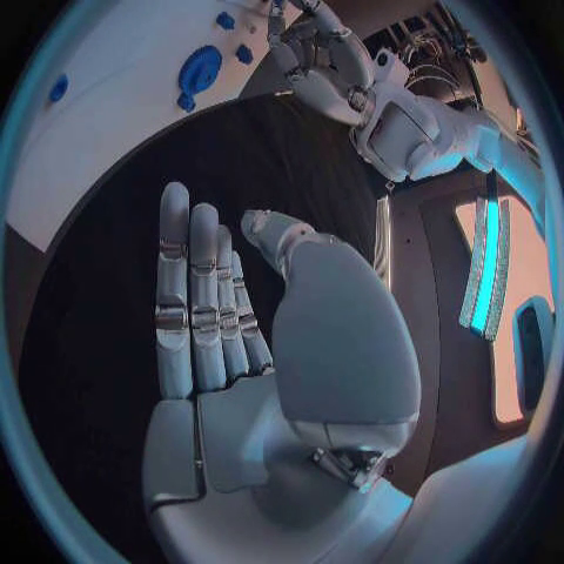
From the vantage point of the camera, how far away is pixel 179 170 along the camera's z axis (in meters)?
0.202

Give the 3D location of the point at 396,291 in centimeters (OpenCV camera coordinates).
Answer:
(73.1, 4.9, 80.6)

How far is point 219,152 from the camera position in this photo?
24.8cm

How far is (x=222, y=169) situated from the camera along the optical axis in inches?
10.18

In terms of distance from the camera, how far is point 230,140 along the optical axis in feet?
0.859

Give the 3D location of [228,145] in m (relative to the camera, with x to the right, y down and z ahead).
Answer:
(-0.096, -0.217, 0.260)

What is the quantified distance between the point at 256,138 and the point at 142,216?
0.891 feet

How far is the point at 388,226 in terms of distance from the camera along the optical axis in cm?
87.3

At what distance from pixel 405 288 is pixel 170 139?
3.712 ft

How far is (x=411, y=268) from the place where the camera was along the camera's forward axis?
75.2 cm

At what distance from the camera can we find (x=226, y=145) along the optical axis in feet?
0.841

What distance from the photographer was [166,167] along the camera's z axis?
0.609 feet

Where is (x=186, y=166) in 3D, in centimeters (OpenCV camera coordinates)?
(-15.1, -15.4, 21.0)

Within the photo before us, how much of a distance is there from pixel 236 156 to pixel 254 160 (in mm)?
44

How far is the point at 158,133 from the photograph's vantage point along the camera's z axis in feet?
0.498
